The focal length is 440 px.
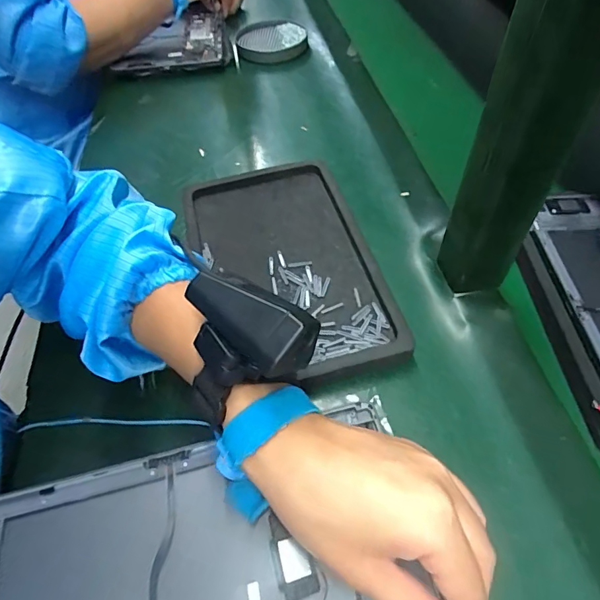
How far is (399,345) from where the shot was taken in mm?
332

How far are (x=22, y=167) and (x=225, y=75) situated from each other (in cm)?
44.1

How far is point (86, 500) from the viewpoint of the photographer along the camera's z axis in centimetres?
26.3

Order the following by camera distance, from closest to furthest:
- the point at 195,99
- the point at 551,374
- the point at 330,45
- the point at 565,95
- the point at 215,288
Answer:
the point at 215,288 < the point at 565,95 < the point at 551,374 < the point at 195,99 < the point at 330,45

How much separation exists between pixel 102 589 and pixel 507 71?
378mm

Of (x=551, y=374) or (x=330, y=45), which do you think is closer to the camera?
(x=551, y=374)

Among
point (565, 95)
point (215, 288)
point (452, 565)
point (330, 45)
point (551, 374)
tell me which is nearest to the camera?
point (452, 565)

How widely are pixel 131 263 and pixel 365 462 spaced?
16.5cm

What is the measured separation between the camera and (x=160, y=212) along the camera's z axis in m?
0.29

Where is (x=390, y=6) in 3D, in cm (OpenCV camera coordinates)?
(16.3, -52.7, 76.3)

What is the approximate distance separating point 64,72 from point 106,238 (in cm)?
43.4

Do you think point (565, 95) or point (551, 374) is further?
point (551, 374)

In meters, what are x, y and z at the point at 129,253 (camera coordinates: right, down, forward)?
(-0.099, -0.027, 0.256)

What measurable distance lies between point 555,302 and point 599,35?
20.3 cm

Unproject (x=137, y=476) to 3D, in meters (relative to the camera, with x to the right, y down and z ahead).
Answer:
(-0.094, 0.102, 0.267)

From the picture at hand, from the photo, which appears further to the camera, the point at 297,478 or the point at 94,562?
the point at 94,562

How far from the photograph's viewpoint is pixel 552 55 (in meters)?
0.24

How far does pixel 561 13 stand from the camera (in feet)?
0.72

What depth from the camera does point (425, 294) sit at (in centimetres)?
38.8

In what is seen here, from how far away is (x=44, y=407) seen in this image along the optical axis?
34.9 centimetres

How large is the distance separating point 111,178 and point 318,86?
1.324ft

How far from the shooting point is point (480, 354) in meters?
0.35

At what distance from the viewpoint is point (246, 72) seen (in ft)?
2.08
